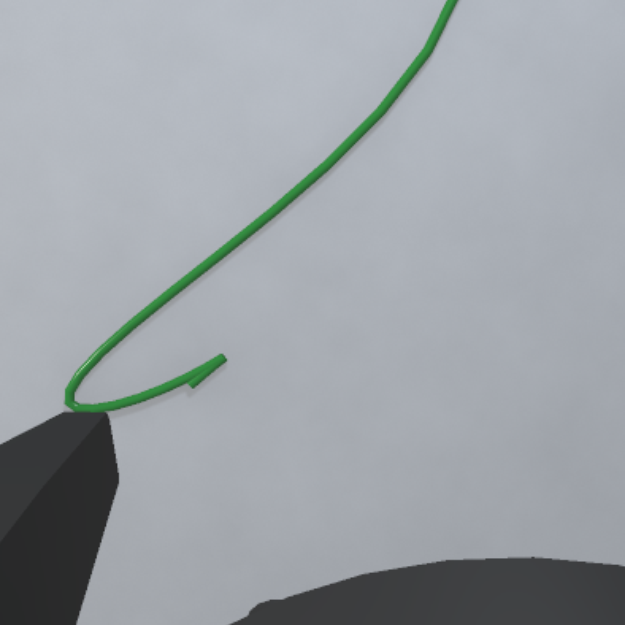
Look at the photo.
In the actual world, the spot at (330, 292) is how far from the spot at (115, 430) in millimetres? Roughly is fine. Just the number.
116
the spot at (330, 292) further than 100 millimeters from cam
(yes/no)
Yes.
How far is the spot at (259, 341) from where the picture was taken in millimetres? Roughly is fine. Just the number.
348
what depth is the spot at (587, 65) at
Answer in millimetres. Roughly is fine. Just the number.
344
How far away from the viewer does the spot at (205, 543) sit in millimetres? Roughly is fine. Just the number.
353
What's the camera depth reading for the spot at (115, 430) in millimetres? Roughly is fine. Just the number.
350
